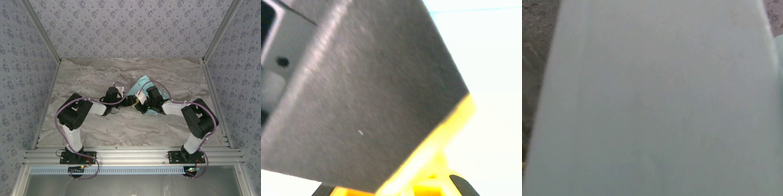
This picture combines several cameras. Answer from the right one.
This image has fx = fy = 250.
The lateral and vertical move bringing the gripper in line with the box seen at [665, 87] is 0.011 meters to the right and 0.042 meters up.
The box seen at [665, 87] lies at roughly 0.064 meters from the camera.
